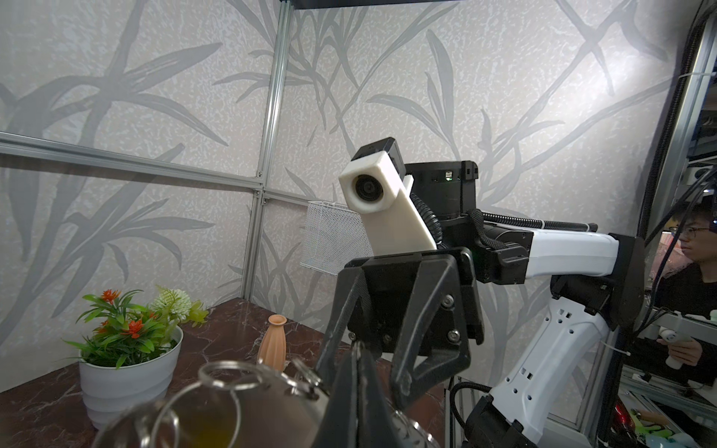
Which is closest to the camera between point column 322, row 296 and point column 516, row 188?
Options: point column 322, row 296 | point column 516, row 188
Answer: point column 516, row 188
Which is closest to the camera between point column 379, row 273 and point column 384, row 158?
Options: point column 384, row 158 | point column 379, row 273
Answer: point column 384, row 158
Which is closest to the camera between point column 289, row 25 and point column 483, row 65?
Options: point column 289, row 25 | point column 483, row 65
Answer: point column 483, row 65
